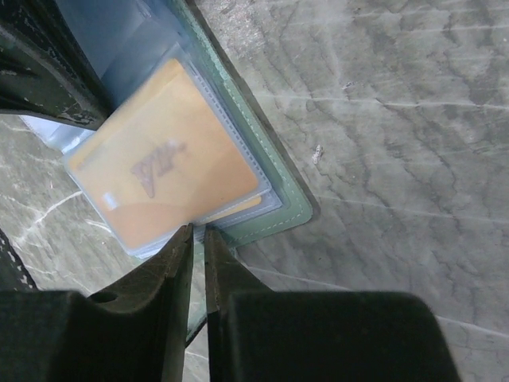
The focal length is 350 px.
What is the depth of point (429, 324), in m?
0.031
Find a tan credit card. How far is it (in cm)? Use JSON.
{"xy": [159, 169], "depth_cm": 14.5}
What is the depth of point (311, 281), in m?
0.142
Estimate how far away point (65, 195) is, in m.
0.200
